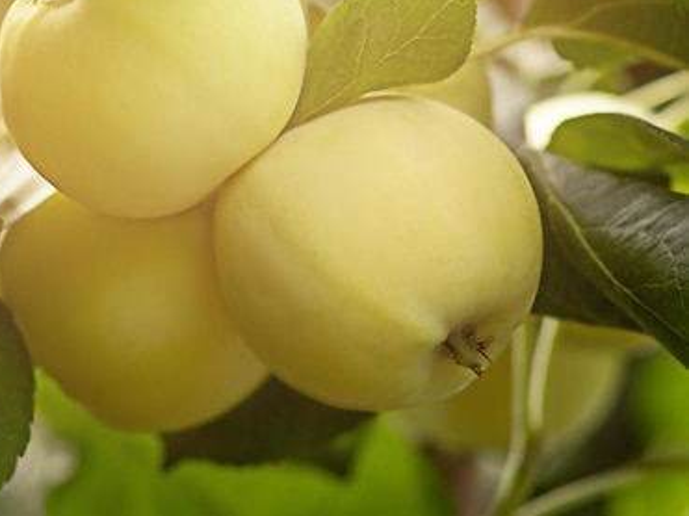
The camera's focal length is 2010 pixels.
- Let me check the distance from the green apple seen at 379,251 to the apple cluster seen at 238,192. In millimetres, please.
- 33 millimetres
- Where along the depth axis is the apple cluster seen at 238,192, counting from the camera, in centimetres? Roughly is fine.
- 41 centimetres
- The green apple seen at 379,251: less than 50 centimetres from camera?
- Yes
